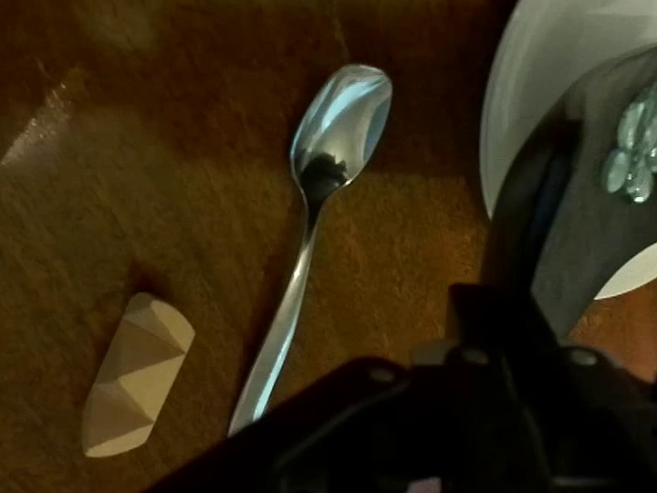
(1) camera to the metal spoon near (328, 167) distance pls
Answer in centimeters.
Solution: Roughly 29.8 centimeters.
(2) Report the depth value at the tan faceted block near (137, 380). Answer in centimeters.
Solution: 28.3 centimeters from the camera.
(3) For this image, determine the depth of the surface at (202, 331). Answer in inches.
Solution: 12.4 inches from the camera.
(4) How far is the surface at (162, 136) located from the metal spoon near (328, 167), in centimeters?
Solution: About 7.2 centimeters, straight-line.
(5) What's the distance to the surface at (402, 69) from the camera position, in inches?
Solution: About 12.1 inches from the camera.
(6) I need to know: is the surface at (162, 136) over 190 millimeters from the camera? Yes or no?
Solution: Yes
